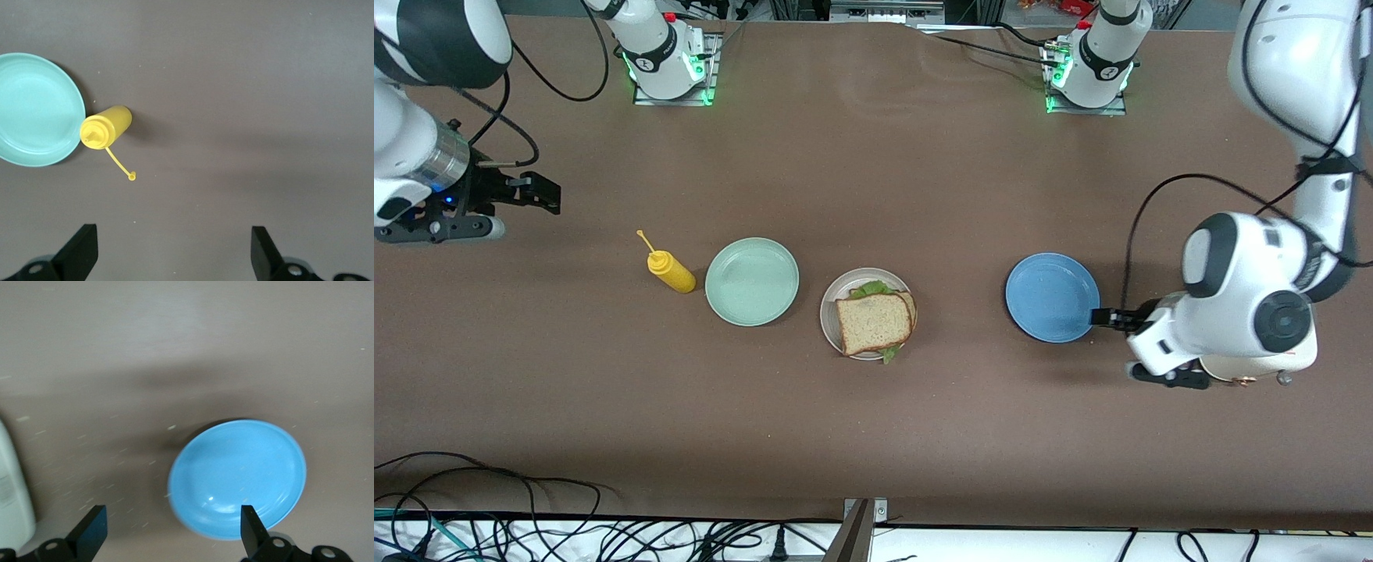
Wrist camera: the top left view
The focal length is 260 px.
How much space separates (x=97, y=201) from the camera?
1.746ft

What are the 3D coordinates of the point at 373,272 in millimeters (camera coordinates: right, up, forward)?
(430, -304, 594)

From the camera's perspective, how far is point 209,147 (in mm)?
507

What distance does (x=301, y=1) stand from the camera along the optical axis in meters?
0.444

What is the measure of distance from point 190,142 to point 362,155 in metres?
0.350

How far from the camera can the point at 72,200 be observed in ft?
1.741

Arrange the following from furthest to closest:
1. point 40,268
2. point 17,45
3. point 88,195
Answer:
point 88,195, point 17,45, point 40,268

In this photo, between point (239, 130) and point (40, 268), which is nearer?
point (40, 268)

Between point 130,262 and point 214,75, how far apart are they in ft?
1.408

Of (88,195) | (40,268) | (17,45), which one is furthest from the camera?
(88,195)

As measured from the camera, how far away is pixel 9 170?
20.12 inches

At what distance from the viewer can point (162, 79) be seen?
472mm

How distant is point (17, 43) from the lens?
1.485 feet

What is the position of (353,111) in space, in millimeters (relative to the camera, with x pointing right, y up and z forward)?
(324, 57, 496)

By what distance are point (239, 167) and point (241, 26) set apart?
0.856 ft

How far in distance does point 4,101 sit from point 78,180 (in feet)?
0.628

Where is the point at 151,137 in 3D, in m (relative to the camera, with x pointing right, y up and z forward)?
(-0.066, 0.006, 0.499)

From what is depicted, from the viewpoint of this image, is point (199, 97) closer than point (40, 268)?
No

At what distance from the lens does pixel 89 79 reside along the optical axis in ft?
1.543

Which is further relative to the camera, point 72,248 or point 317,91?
point 317,91

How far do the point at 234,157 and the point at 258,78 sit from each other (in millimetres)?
156

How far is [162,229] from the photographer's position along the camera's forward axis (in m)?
0.552

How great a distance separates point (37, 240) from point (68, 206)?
0.344 feet
